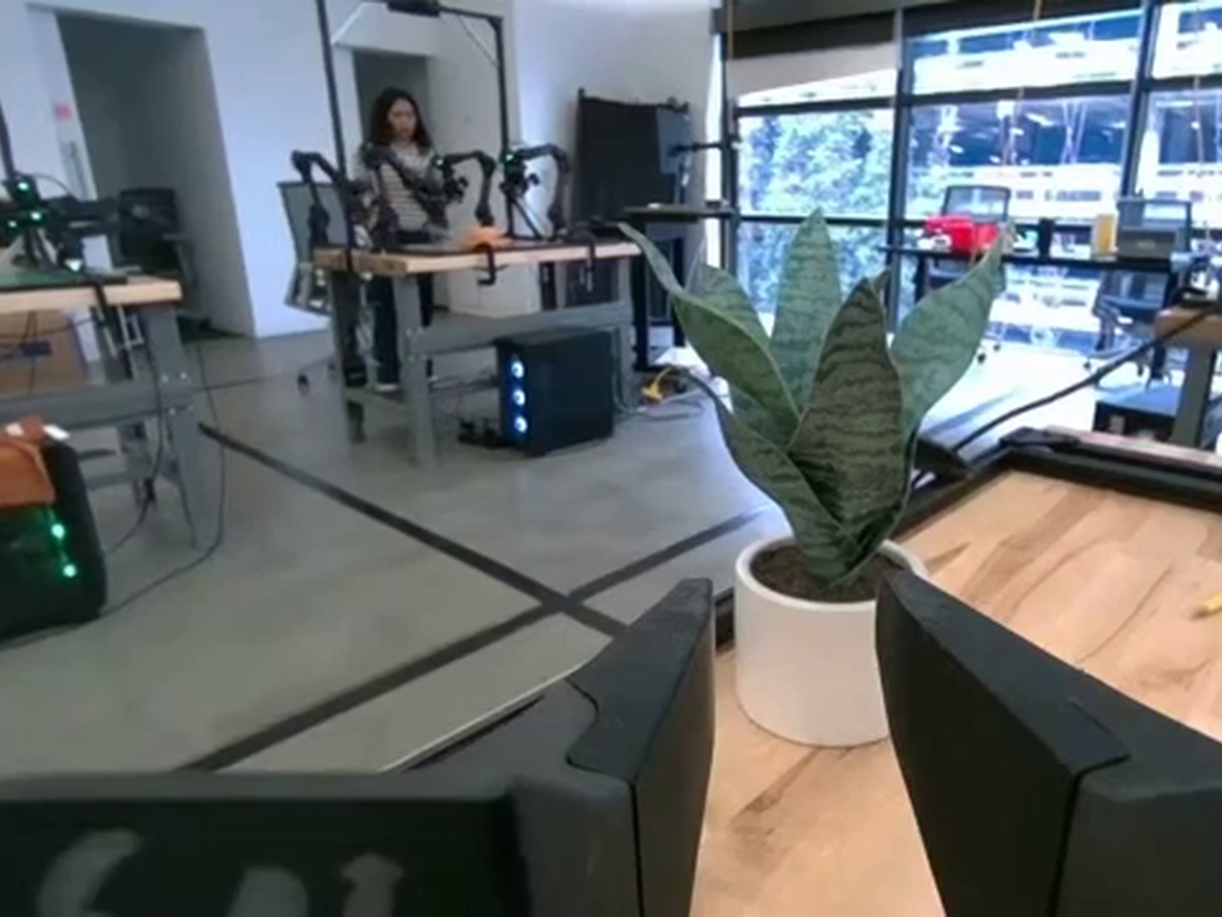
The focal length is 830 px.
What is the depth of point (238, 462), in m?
3.518
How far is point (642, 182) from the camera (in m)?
4.703
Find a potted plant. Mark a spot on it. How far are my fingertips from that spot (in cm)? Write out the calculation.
Where the fingertips would meet: at (792, 611), depth ~ 11.0 cm
Potted plant: at (836, 390), depth ~ 32.7 cm
Ahead = object depth - fingertip depth = 32.7 - 11.0 = 21.7 cm
Right of the fingertips ~ 3.7 cm
Down from the fingertips ~ -4.9 cm
Total distance = sqrt(ahead**2 + right**2 + down**2) = sqrt(21.7**2 + 3.7**2 + (-4.9)**2) = 22.6 cm
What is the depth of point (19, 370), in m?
2.576
